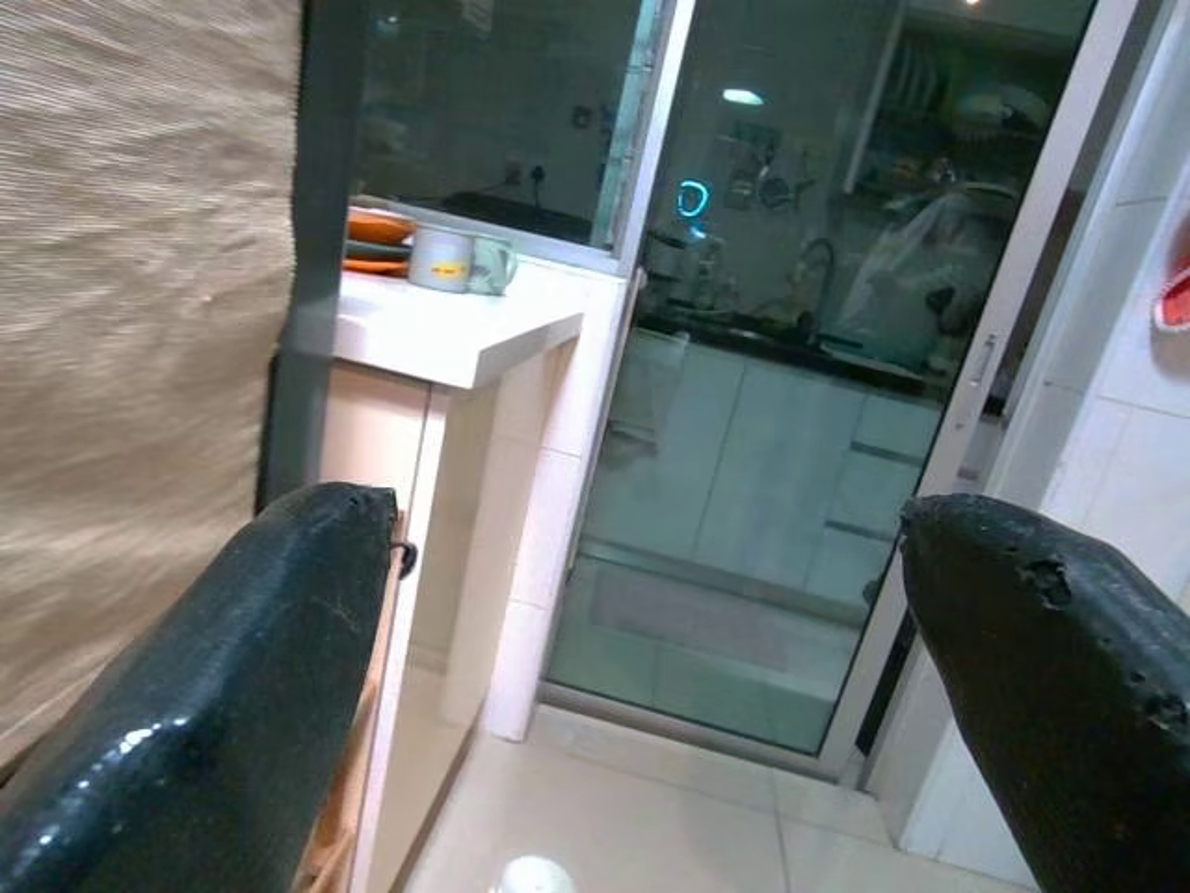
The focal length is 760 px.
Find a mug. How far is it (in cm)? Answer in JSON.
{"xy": [439, 265], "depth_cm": 93.3}
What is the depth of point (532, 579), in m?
1.162
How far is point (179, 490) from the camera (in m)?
0.364
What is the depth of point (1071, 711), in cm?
6.9
